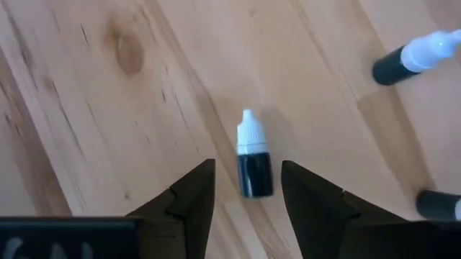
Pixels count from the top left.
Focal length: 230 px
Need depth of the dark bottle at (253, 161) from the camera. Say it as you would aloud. Five inches.
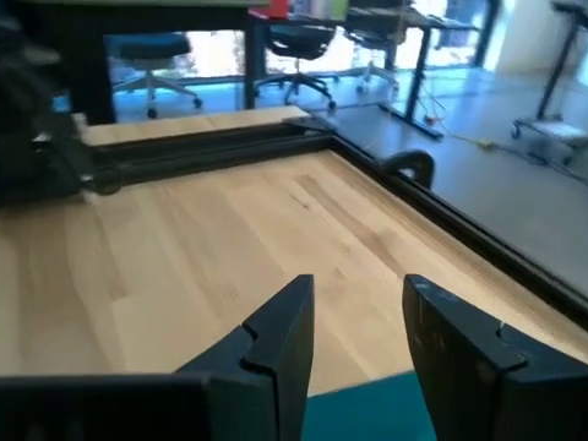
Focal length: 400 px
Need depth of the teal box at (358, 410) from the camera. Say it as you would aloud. Seven inches.
